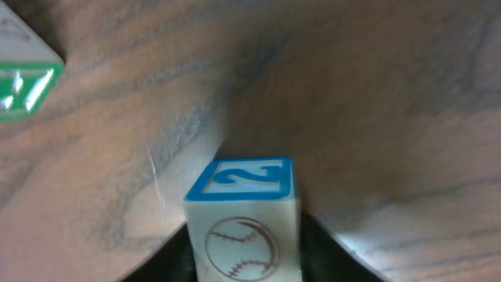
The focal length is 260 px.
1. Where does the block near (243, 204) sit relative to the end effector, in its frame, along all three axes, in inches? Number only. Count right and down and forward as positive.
[+0.0, -1.1, -0.7]
